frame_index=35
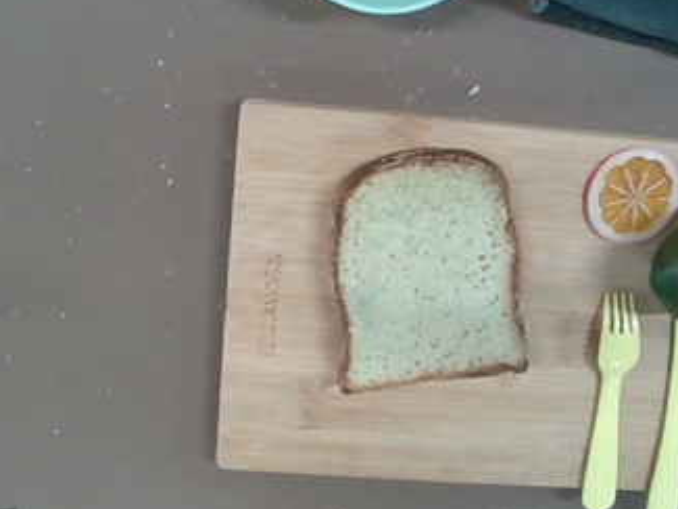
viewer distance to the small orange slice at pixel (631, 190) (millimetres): 474
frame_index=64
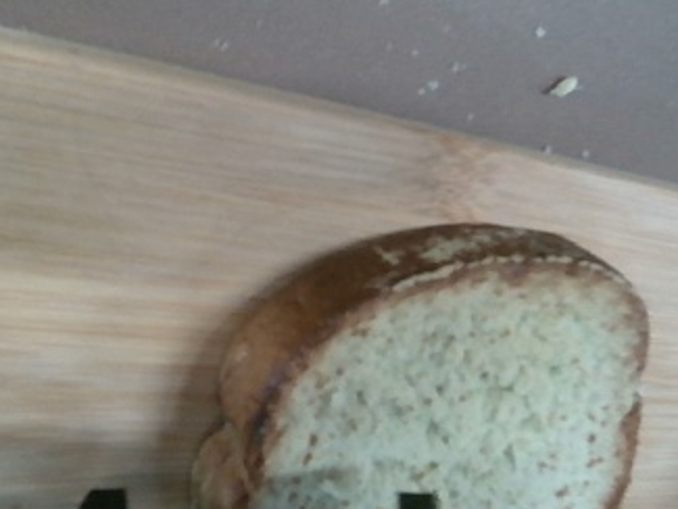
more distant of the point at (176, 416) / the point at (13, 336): point at (176, 416)
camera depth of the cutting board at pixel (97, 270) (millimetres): 145
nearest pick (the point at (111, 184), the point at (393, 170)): point at (111, 184)
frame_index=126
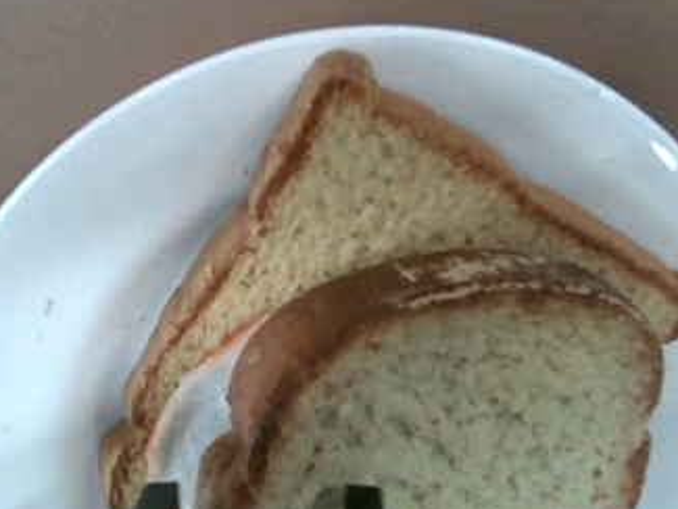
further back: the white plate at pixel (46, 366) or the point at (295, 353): white plate at pixel (46, 366)
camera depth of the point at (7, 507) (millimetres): 201
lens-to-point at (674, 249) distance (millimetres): 207
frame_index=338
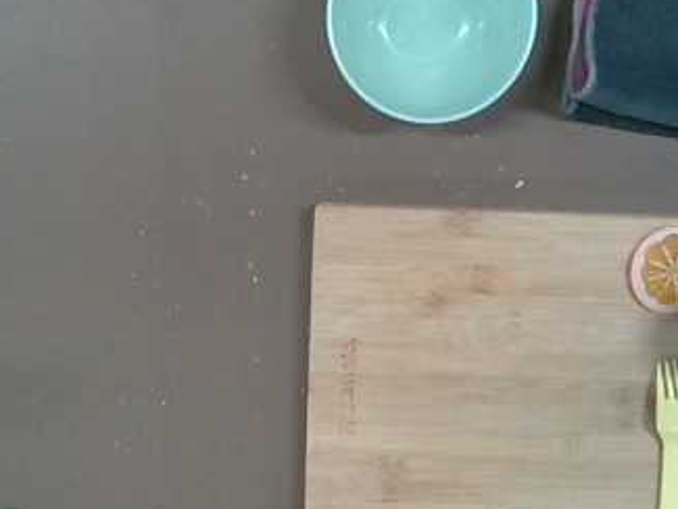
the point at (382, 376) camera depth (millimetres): 542
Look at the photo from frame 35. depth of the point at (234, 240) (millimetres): 475
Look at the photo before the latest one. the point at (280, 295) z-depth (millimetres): 179
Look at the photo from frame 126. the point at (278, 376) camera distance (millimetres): 157
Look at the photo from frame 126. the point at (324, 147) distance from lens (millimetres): 170
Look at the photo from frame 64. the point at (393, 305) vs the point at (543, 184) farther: point at (543, 184)
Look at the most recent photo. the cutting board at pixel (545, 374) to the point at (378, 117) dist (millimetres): 203
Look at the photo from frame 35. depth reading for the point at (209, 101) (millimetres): 459
